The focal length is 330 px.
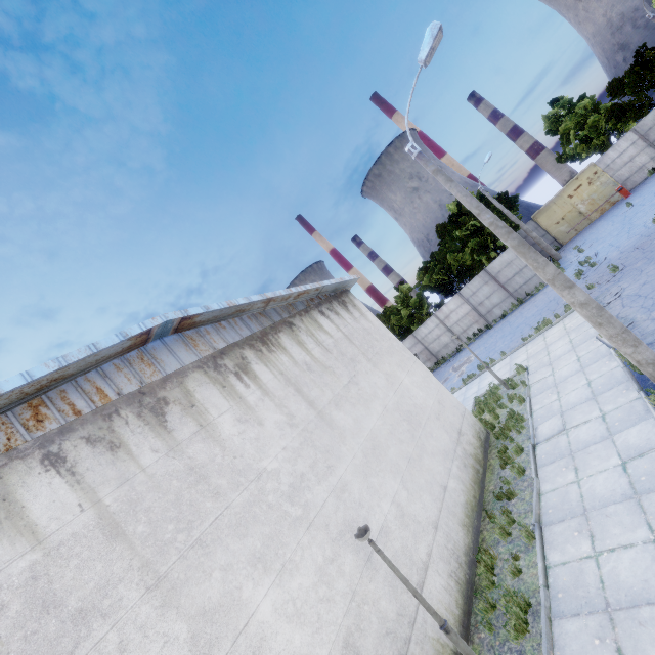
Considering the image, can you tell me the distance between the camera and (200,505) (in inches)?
214

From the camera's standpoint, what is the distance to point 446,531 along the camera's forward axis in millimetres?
8148

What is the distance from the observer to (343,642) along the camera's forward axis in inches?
210

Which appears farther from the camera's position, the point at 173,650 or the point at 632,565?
the point at 632,565

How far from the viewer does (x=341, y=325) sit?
454 inches

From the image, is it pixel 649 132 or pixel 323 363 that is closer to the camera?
pixel 323 363

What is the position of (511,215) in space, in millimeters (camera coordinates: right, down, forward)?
(15470, -9437, 27578)

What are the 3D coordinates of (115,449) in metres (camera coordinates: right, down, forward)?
(-3.41, 1.96, 5.25)

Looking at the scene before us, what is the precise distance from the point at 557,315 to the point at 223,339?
16645 millimetres

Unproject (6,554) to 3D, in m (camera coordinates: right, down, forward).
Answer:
(-3.85, 2.72, 3.93)

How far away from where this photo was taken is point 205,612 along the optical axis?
4609 millimetres

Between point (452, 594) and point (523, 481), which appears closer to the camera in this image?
point (452, 594)

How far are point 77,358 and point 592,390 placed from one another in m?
13.1

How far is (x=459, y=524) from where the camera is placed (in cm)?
855

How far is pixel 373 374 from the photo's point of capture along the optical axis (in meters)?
10.7

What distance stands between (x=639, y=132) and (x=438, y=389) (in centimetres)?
2981

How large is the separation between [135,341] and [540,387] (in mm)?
13546

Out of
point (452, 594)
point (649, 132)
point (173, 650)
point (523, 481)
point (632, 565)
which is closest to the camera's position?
point (173, 650)

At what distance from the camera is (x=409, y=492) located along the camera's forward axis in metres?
8.28

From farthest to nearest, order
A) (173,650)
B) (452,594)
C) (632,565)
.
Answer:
(452,594) → (632,565) → (173,650)

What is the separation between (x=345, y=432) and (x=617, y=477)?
5.91 metres

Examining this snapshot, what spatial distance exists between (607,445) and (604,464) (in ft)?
1.95

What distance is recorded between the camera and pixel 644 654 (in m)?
4.50
